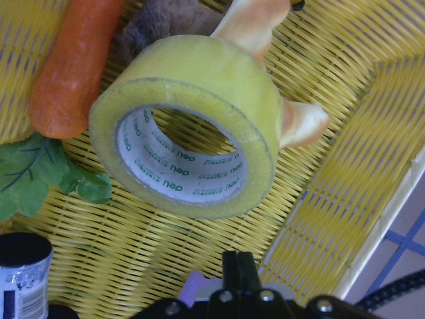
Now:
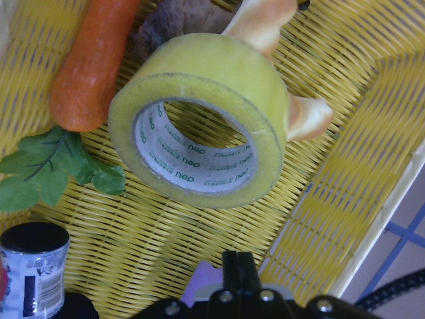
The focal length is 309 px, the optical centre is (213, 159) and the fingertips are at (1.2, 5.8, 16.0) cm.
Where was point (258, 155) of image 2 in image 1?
[248, 165]
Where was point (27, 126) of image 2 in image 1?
[5, 133]
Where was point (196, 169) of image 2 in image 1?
[185, 177]
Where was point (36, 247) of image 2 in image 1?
[15, 260]
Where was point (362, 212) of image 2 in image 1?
[359, 221]
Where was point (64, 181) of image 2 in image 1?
[45, 191]
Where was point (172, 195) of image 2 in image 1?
[159, 205]
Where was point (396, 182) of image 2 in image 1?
[395, 190]
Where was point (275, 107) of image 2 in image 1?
[265, 115]
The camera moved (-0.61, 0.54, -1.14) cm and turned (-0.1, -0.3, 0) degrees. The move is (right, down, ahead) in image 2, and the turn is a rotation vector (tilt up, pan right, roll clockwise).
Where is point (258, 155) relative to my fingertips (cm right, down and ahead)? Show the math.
Match in image 1: (248, 165)
Lens distortion: small
With the camera's turn undone = (248, 165) rotated by (0.1, 0.3, 0) degrees = (250, 164)
Disparity in y = 164 - 155 = 9 px, too small to triangulate
Depth by eye ≈ 18.1 cm
Right of the camera = (x - centre x) · depth / focal length = (258 - 213) · 18.1 / 309 = 2.6 cm
Down from the camera = (y - centre y) · depth / focal length = (155 - 159) · 18.1 / 309 = -0.2 cm
From the fingertips = (right, down, depth) - fingertips = (2.6, -0.2, 18.1) - (1.2, 5.8, 16.0) = (1.4, -6.0, 2.1) cm
Would the fingertips close on that exact spot? no
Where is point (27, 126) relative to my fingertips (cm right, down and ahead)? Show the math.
Match in image 1: (5, 133)
Lens distortion: small
With the camera's turn undone = (5, 133) rotated by (0.1, 0.3, 0) degrees = (7, 133)
Disparity in x = 7 - 27 = -20 px
Pixels from centre = 7 - 213 = -206 px
Depth = (focal length · move right - pixels from centre · move ahead) / disparity = (309 · (-0.61) - (-206) · (-1.14)) / (-20) = (-188.49 - 234.84) / (-20) = -423.33 / (-20) = 21.2 cm
Right of the camera = (x - centre x) · depth / focal length = (27 - 213) · 21.2 / 309 = -12.8 cm
Down from the camera = (y - centre y) · depth / focal length = (126 - 159) · 21.2 / 309 = -2.3 cm
From the fingertips = (right, down, depth) - fingertips = (-12.8, -2.3, 21.2) - (1.2, 5.8, 16.0) = (-14.0, -8.1, 5.2) cm
Would the fingertips close on that exact spot? no
